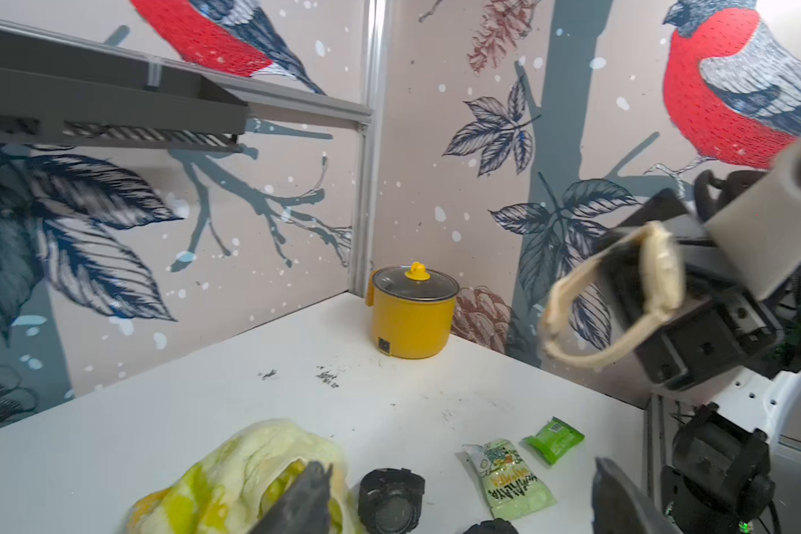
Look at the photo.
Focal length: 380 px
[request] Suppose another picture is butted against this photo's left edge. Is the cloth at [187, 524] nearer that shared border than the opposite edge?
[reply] Yes
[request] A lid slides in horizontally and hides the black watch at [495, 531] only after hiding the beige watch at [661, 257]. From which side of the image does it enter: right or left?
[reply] Right
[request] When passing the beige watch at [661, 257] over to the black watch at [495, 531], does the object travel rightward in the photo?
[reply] No
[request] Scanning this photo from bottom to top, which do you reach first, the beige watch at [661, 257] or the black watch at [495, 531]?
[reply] The black watch
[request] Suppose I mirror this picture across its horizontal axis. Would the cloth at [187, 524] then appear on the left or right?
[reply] Left
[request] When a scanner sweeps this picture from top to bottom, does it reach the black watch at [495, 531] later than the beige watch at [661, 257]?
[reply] Yes
